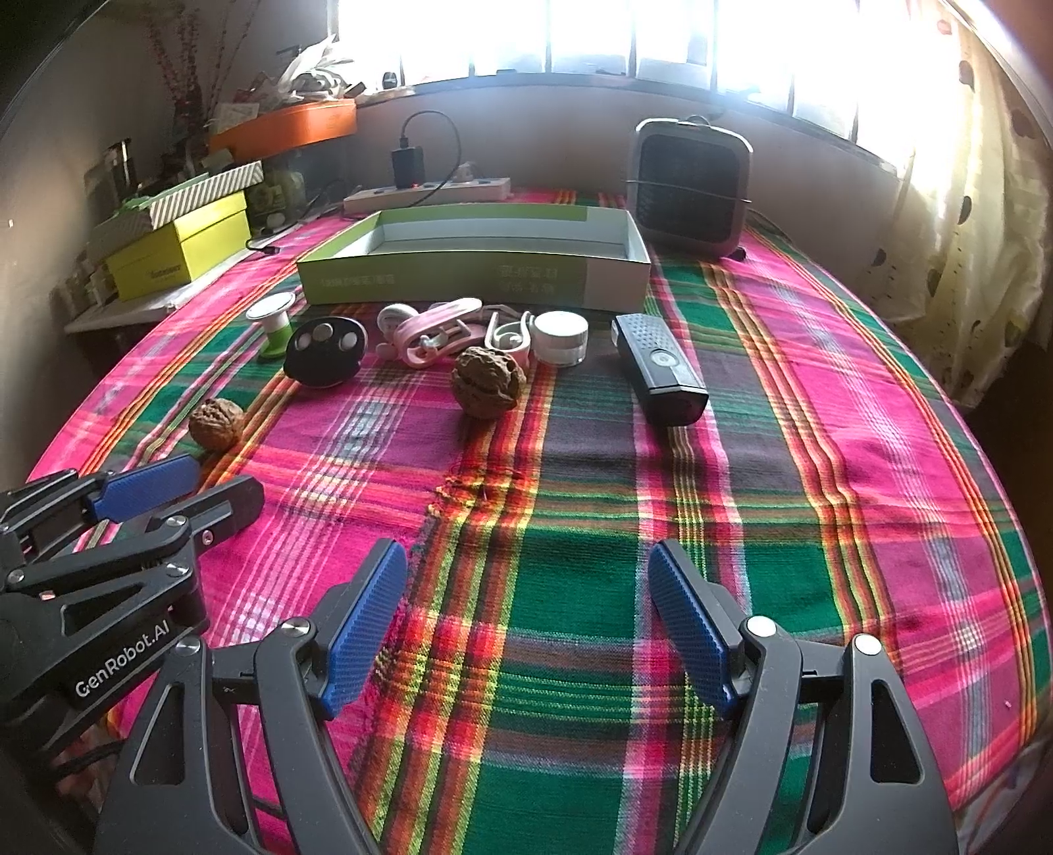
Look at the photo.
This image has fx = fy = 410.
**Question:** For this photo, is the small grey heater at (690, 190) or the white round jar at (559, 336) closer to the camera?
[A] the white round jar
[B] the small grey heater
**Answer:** A

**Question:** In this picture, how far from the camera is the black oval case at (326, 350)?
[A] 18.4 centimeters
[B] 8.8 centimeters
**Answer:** A

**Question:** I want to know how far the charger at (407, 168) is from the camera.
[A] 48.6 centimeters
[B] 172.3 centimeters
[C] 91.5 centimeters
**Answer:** A

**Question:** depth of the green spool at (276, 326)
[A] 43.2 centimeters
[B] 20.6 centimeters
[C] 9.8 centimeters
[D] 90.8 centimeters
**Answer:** B

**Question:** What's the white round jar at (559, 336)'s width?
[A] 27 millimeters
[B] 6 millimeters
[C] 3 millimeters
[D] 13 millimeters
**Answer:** A

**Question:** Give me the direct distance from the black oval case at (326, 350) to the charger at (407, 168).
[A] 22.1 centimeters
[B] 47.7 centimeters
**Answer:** B

